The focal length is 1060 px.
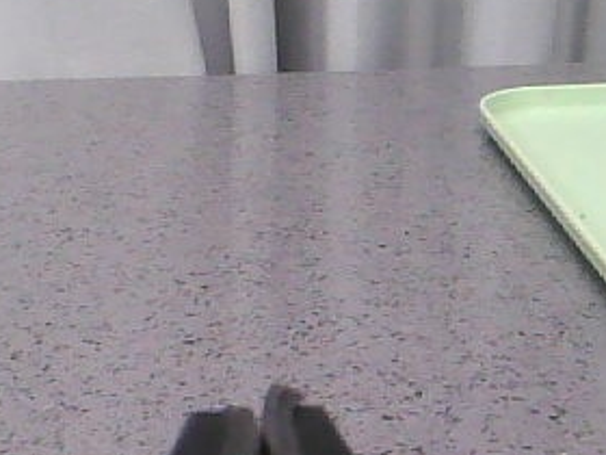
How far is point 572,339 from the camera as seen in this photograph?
328 mm

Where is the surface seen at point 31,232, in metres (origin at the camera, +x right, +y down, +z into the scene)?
(-0.107, 0.002, 0.412)

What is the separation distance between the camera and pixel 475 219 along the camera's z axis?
0.418 metres

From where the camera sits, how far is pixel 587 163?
18.65 inches

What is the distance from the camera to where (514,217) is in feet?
1.379

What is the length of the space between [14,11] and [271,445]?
550 millimetres

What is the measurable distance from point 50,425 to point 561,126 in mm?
325

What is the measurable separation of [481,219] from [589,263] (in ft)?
0.170

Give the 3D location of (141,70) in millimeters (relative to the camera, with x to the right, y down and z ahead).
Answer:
(-97, -94, 632)

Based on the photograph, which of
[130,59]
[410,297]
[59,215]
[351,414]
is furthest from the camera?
[130,59]

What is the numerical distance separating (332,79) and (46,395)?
367 millimetres

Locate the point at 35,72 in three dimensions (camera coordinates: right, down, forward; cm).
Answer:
(-16.0, -9.3, 62.9)

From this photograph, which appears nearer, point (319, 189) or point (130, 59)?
point (319, 189)

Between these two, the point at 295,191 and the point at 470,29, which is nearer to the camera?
the point at 295,191

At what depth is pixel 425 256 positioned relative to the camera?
1.266 feet

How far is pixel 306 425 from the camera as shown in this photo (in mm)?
113

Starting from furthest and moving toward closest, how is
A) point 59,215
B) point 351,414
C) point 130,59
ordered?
point 130,59, point 59,215, point 351,414

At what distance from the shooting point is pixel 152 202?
1.445 ft

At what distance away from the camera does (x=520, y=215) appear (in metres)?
0.423

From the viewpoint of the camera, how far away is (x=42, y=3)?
0.612 meters

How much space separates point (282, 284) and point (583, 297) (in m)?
0.100

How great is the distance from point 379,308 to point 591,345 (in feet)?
0.219

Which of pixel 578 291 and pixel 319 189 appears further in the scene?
pixel 319 189
